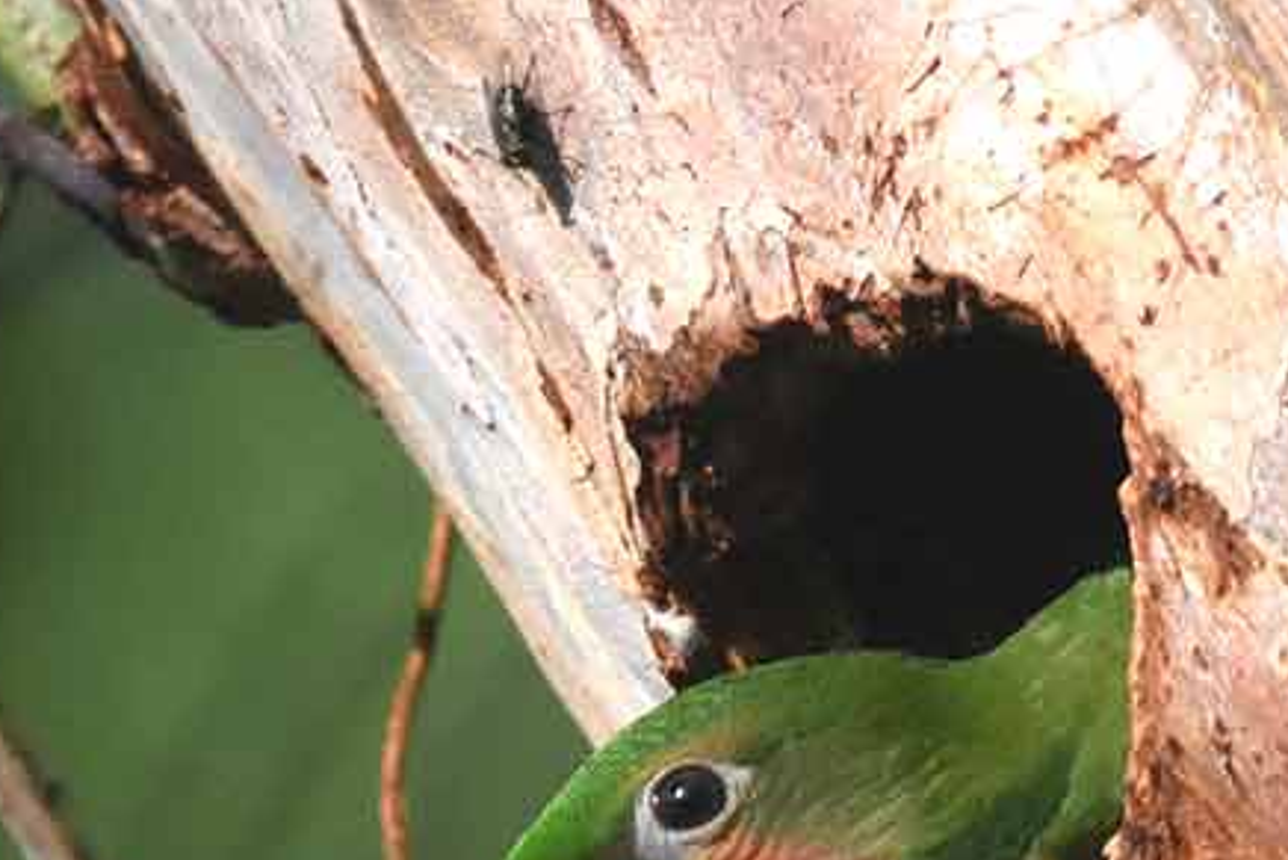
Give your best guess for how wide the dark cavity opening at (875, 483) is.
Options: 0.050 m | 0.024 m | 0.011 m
0.050 m
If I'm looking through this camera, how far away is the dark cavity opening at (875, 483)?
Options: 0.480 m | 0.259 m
0.480 m
